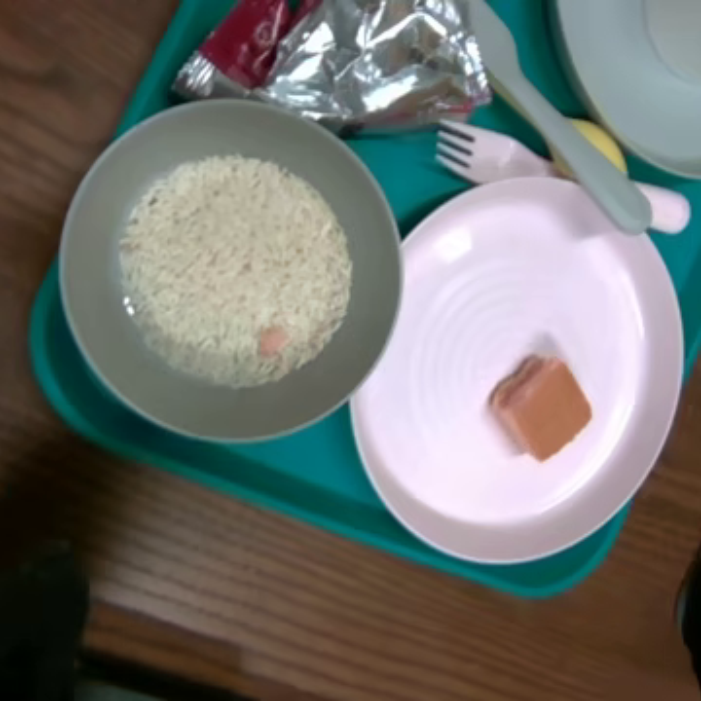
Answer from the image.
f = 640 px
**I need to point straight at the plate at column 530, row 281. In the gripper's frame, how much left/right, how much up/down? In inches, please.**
Shift 2.8 in right and 1.4 in down.

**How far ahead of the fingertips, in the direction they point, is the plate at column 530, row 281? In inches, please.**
9.0 in ahead.

